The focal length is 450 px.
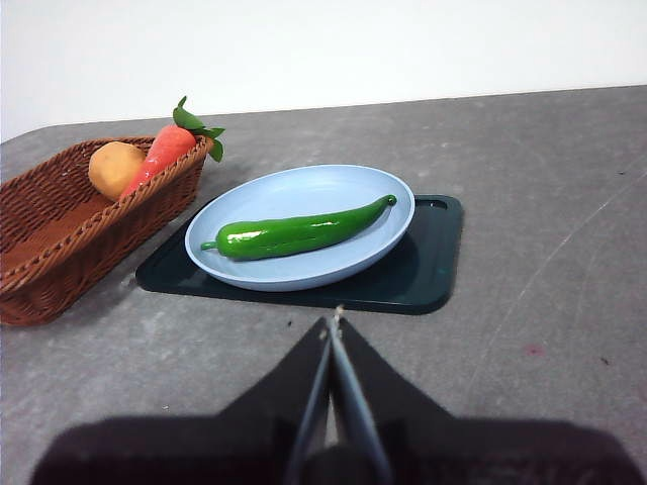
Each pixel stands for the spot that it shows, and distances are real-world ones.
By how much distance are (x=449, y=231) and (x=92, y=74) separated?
769 mm

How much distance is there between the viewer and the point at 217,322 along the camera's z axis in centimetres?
33.7

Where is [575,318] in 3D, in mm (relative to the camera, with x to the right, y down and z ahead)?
(153, 49, 287)

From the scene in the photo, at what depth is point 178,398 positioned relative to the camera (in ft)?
0.92

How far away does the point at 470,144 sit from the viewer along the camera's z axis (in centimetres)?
54.2

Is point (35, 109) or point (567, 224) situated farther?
point (35, 109)

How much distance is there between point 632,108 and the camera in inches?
21.98

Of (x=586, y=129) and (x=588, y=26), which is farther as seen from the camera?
(x=588, y=26)

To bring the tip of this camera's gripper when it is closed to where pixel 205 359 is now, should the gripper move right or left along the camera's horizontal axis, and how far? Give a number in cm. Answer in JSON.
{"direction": "left", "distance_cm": 8.5}

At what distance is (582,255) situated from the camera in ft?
1.11

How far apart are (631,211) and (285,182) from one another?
31.0 cm

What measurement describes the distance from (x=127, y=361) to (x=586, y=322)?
30.1 centimetres

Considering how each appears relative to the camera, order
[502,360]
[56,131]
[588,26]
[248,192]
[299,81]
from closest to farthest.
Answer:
[502,360], [248,192], [588,26], [299,81], [56,131]

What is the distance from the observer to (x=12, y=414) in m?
0.29

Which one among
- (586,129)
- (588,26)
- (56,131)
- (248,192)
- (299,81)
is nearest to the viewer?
(248,192)

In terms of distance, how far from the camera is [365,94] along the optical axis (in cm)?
73.9

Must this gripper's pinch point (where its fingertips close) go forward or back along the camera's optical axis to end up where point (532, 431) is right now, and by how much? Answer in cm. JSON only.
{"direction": "back", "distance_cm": 6.7}

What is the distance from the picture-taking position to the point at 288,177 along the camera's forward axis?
1.552ft

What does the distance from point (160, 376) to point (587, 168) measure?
0.42 metres

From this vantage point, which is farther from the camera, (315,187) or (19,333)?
(315,187)

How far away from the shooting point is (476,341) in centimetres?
28.5

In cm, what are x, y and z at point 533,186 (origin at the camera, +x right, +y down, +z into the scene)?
(19.2, -5.2, 43.5)

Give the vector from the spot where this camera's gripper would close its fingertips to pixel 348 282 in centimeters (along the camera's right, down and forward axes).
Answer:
(1.2, 0.2, 22.1)

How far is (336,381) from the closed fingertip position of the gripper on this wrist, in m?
0.01

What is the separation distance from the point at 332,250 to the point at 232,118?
0.50 m

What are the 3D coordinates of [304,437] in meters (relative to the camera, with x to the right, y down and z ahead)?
(-0.005, 0.035, 0.082)

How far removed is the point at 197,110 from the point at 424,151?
18.67 inches
